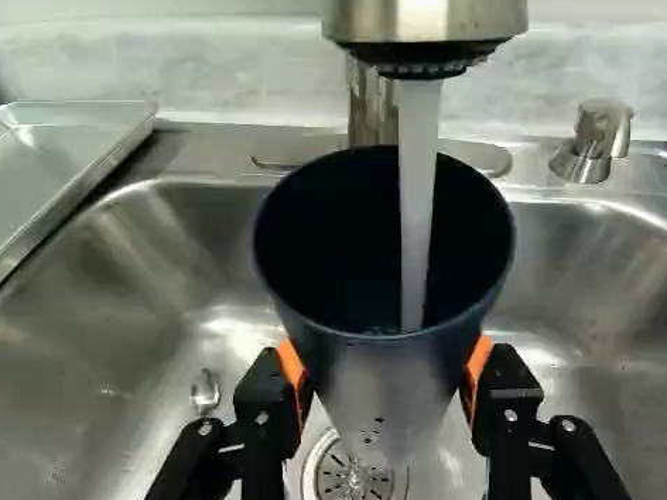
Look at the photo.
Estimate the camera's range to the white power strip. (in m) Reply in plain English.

The camera can't see the white power strip from here.

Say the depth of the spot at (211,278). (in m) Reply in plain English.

Estimated at 0.445 m.

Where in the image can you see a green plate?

No green plate in view, so I can't say.

